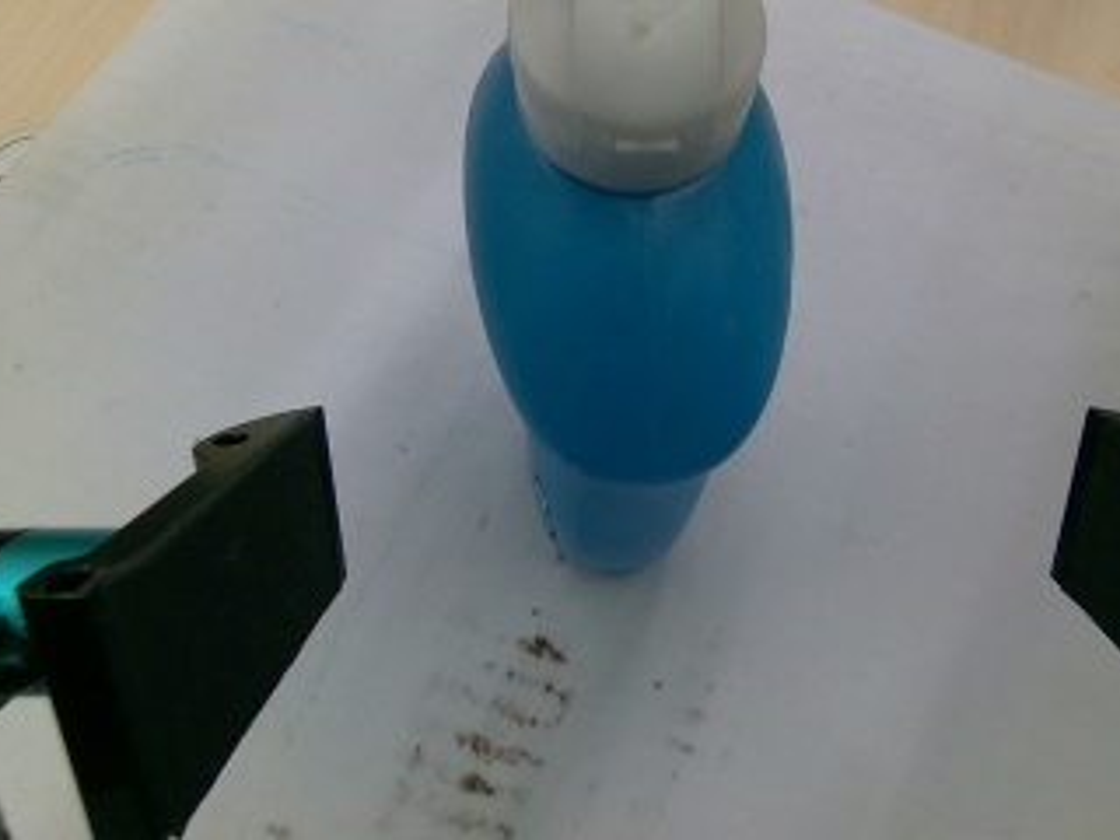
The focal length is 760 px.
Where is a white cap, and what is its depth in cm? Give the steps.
Position in the image: (638, 82)
Edge pixels: (519, 96), (754, 96)
Span in pixels = 754 − 519 = 235 px
True span ≈ 3.1 cm
Depth = focal length × true span / span in pixels = 760 × 3.1 / 235 = 10.0 cm
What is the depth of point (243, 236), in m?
0.290
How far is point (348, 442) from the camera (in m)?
0.266
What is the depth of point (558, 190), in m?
0.109
